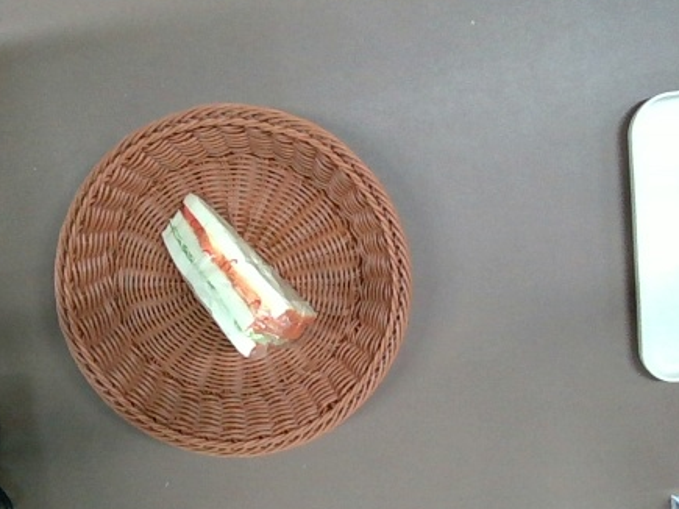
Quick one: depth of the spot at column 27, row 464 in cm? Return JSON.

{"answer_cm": 55.4}

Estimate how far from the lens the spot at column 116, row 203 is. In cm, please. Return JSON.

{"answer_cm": 49.9}

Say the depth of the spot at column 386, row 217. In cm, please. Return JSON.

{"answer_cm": 49.3}

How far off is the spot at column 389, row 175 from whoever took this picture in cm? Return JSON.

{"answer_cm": 54.8}

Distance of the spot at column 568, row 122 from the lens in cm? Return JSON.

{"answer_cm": 55.5}

